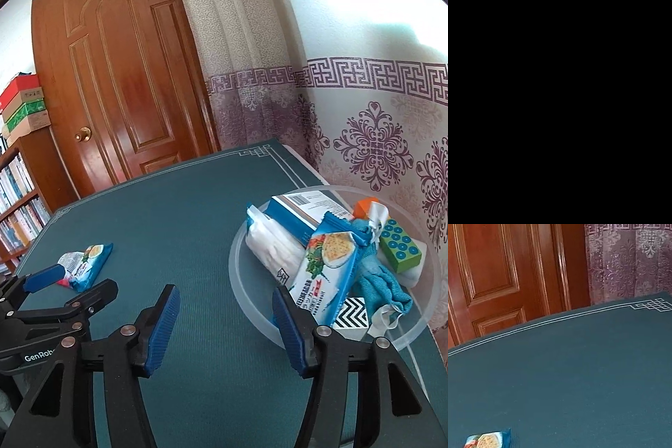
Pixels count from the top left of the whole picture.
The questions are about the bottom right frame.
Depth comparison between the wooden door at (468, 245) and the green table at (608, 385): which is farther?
Probably the wooden door.
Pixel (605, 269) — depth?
Maybe 20.6 in.
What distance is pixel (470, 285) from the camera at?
I'd say 32.2 in.
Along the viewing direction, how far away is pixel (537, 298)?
Its depth is about 34.8 in.
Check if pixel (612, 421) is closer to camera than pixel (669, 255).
yes
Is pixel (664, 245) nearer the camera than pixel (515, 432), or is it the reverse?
I'd say pixel (515, 432).
